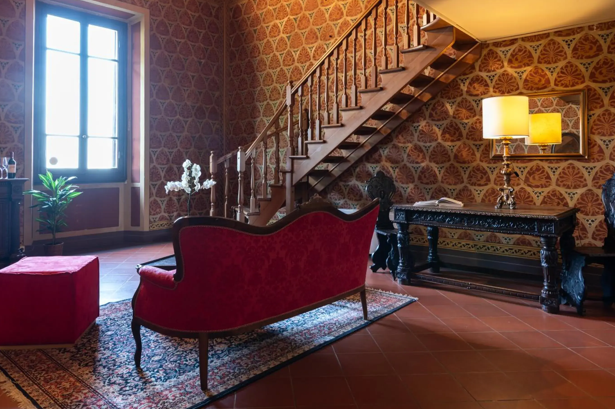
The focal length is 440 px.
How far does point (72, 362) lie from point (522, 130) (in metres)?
4.03

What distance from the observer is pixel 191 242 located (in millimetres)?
2305

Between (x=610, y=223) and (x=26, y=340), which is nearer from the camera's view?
(x=26, y=340)

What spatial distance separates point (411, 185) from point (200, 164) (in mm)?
3853

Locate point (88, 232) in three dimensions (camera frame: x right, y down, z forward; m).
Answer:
(-3.32, 0.43, 6.65)

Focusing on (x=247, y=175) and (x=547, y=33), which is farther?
(x=247, y=175)

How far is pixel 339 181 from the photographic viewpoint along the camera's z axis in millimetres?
6633

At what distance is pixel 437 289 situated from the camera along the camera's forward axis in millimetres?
4571

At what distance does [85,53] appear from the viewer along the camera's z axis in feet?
21.7

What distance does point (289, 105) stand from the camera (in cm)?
571

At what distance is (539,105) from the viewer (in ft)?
15.8

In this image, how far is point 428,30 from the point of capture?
186 inches

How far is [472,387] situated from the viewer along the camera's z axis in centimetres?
249

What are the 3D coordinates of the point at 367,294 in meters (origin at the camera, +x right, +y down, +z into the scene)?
(0.58, 0.88, 4.31)

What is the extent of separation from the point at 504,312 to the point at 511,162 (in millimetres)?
1896

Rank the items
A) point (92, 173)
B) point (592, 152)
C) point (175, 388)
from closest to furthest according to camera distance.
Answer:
point (175, 388), point (592, 152), point (92, 173)

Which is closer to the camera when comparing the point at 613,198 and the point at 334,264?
the point at 334,264

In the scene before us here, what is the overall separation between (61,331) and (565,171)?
4.91 meters

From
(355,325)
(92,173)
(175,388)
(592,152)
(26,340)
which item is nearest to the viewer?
(175,388)

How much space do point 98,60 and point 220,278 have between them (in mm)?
5798

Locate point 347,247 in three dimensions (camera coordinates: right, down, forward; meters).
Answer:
(0.29, 0.32, 3.24)

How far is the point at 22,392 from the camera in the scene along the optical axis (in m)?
2.38

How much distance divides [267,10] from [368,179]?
353 cm
